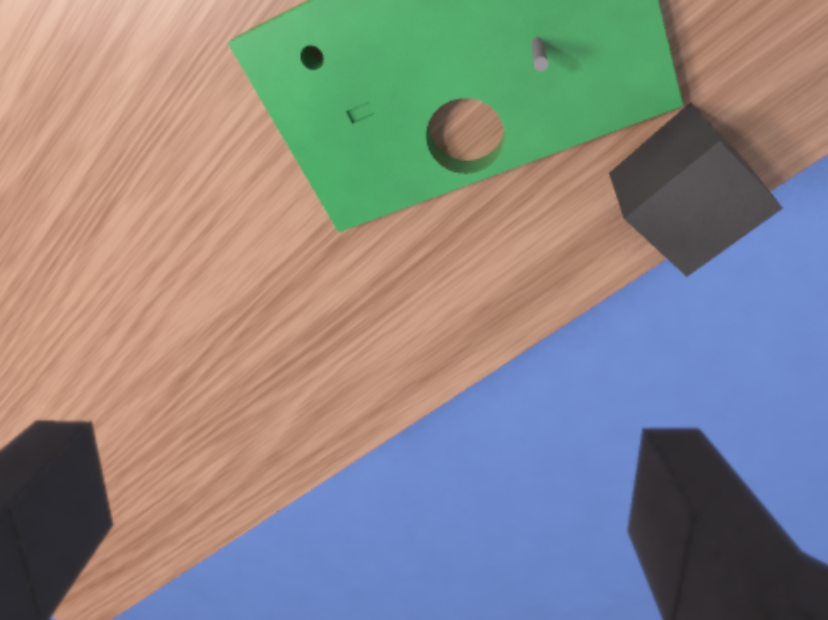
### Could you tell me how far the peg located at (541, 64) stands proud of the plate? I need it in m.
0.04 m

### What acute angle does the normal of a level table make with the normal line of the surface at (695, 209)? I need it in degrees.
0°

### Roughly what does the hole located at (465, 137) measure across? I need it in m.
0.04 m

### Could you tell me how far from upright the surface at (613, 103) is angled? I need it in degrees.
90°

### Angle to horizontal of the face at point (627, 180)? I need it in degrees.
90°

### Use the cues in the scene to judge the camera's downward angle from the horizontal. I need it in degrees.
53°

